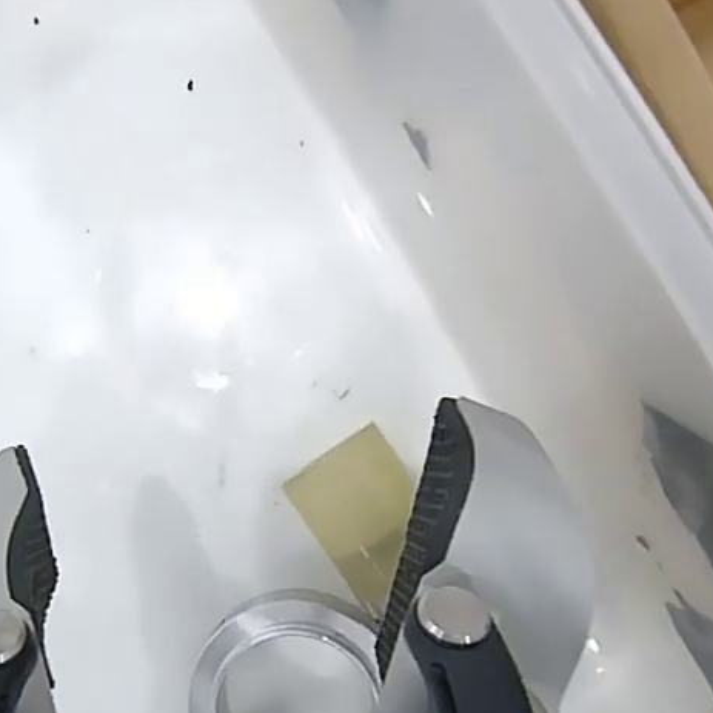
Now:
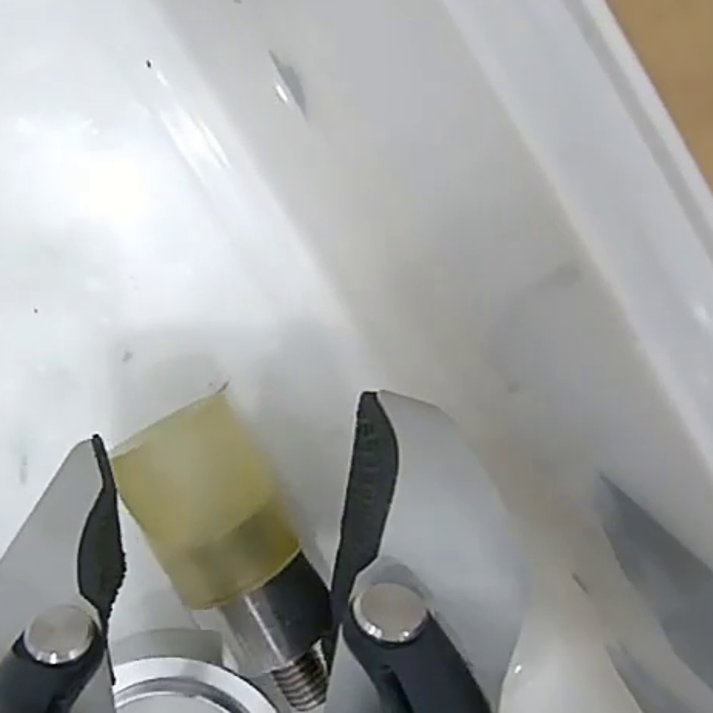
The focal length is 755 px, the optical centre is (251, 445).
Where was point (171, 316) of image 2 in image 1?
[322, 349]
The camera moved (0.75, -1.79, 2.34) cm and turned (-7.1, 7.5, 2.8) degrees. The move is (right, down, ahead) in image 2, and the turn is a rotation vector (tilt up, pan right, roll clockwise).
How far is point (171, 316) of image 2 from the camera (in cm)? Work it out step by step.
Same point in image 1: (322, 349)
Lens distortion: small
With the camera's turn undone = (322, 349) rotated by (7.1, -7.5, -2.8) degrees = (216, 251)
Parallax in y = 251 − 316 = -65 px
Pixels from centre = 251 − 445 = -194 px
Depth = (focal length × move down − pixels from centre × move ahead) / parallax = (755 × (-1.79) − (-194) × 2.34) / (-65) = (-1351.45 − (-453.96)) / (-65) = -897.49 / (-65) = 13.8 cm
